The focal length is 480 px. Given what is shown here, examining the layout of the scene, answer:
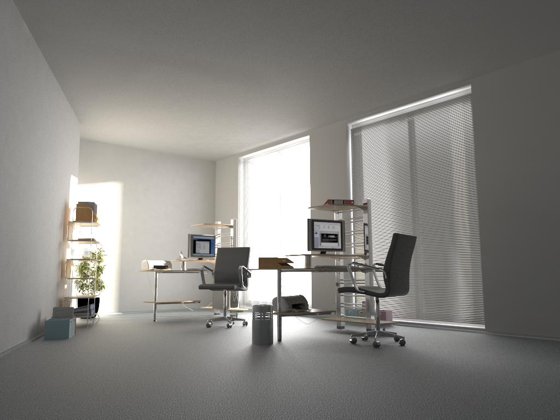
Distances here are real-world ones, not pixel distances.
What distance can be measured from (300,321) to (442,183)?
2.74 meters

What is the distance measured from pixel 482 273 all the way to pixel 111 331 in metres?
4.41

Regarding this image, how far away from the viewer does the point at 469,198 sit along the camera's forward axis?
580cm

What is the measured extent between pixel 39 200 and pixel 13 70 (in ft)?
4.94

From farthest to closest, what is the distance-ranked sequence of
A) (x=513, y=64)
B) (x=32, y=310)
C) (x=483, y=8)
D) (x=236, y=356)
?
(x=513, y=64), (x=32, y=310), (x=483, y=8), (x=236, y=356)

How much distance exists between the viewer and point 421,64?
5.42 meters

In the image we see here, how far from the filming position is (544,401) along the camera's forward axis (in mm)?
2561

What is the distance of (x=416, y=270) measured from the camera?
6.28 metres

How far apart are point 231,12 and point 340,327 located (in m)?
3.79

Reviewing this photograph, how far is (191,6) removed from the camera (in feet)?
13.9

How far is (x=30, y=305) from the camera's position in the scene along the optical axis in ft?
16.2

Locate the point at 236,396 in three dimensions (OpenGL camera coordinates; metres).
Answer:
(-0.24, -1.04, -2.70)

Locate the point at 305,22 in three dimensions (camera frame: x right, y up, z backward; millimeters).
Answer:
(241, 1743, -4500)

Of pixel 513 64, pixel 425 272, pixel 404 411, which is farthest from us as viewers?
pixel 425 272

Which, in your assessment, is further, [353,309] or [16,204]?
[353,309]

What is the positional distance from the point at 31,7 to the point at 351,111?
4.25 meters

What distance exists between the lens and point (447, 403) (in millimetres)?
2526

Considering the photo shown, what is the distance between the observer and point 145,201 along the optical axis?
8966 mm

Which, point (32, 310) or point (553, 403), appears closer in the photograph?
point (553, 403)

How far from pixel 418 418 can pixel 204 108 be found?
17.8 ft

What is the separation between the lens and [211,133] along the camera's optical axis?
803 centimetres

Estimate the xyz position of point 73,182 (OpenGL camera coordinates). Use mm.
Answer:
(-3005, 393, -7040)
